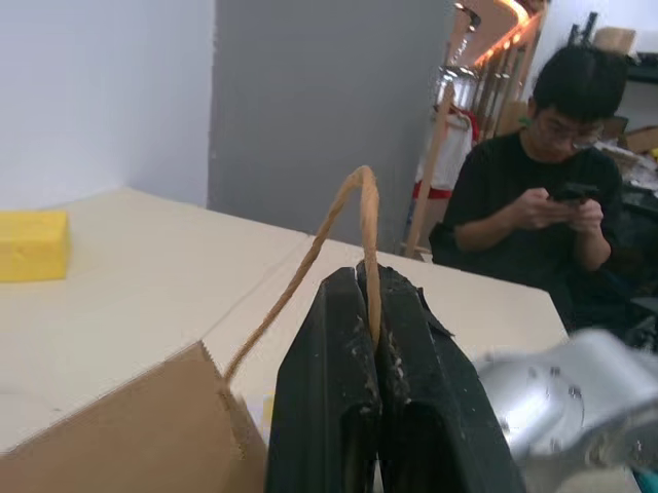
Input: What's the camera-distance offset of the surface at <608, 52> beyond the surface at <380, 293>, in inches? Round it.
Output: 29 inches.
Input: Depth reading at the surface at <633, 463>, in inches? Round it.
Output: 8 inches.
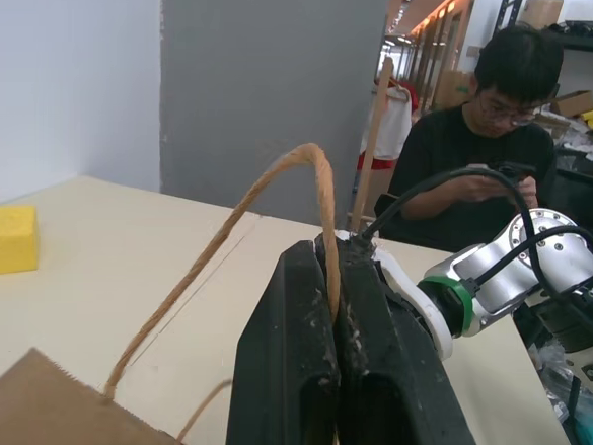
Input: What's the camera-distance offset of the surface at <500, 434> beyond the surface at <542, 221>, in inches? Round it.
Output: 2 inches.
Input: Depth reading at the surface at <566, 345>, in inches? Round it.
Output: 11 inches.
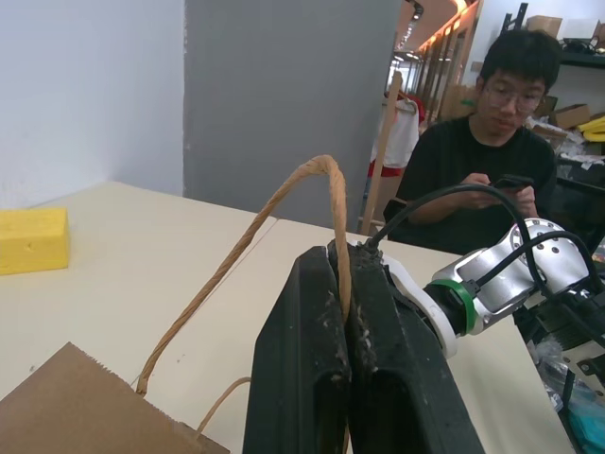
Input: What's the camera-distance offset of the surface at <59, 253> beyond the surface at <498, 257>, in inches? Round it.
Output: 7 inches.
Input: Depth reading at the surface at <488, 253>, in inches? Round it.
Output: 12 inches.
